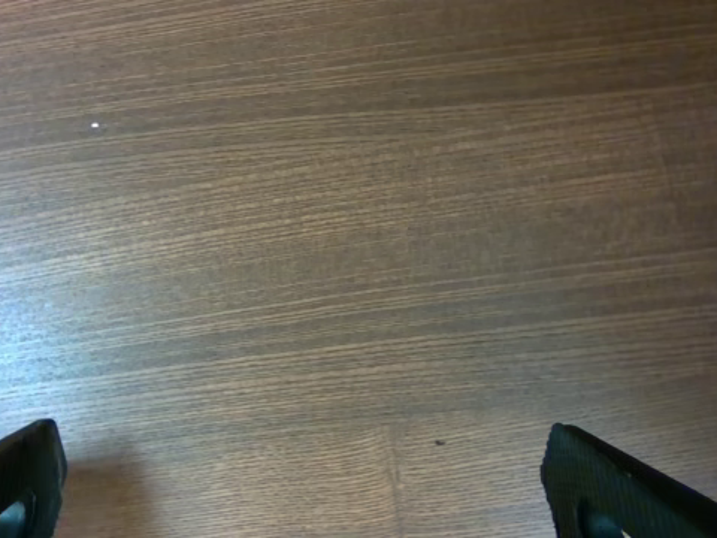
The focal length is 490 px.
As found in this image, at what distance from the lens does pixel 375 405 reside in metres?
0.256

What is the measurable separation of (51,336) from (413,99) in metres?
0.236

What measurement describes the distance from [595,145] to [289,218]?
0.171 m

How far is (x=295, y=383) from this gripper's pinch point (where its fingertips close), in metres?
0.163

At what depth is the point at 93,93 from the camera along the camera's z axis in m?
0.257

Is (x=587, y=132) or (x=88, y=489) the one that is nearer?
(x=88, y=489)

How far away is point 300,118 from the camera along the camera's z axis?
10.45 inches

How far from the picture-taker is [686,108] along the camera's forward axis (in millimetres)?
282

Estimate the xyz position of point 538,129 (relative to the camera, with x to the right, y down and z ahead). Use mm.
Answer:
(97, -76, 275)

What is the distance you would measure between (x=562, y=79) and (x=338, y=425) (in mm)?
224

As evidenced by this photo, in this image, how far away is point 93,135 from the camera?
25.6cm

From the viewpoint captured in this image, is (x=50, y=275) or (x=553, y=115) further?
(x=553, y=115)

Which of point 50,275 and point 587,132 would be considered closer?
point 50,275

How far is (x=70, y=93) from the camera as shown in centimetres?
25.6

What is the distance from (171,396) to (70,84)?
184 mm

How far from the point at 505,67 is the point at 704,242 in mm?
141

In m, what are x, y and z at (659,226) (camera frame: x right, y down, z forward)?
(0.160, -0.023, 0.276)

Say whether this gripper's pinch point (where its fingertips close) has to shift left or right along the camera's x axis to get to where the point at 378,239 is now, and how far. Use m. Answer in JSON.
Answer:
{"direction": "right", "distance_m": 0.020}

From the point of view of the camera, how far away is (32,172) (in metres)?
0.251

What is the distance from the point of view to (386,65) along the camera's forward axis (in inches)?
10.69

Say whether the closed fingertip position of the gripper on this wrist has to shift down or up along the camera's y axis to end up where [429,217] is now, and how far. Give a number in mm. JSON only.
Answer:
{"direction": "up", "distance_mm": 62}

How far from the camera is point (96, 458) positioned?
0.242m

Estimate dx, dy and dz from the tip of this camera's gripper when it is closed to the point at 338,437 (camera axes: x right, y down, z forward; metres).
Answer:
(-0.001, 0.053, 0.159)

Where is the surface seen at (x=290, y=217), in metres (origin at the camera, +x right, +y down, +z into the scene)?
(-0.037, -0.028, 0.260)

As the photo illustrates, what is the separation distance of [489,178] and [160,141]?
0.181m
